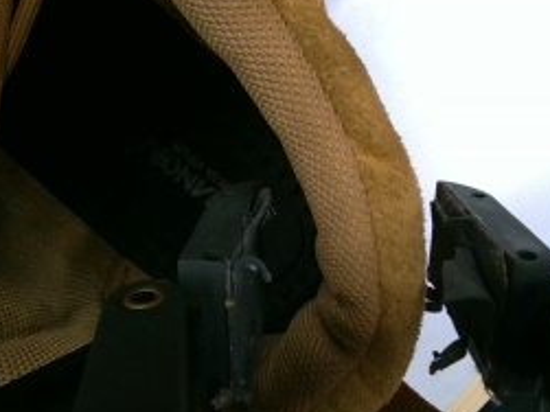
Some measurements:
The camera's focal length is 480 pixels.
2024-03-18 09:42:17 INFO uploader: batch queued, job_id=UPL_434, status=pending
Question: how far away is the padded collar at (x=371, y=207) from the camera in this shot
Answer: The camera is 0.072 m from the padded collar at (x=371, y=207).

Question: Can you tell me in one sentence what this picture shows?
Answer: A close-up from a gripper's camera shows two dark jaws on either side of the edge of a tan shoe or boot with a woven lining and a dark insole.

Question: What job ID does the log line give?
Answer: UPL_434

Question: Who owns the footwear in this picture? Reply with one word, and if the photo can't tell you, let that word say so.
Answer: Unknown

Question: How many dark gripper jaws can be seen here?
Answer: Two jaws

